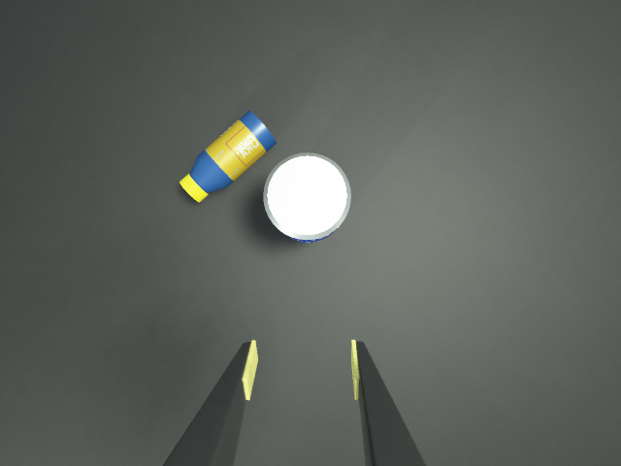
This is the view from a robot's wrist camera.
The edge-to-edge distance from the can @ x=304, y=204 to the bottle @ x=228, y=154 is 4.0 centimetres.
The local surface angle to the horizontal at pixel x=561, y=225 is 0 deg.
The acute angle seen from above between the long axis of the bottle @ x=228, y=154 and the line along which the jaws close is 41 deg.
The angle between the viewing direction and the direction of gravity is 3 deg.
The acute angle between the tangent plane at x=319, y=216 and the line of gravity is 90 deg.
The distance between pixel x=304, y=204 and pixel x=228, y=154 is 12.0 centimetres.
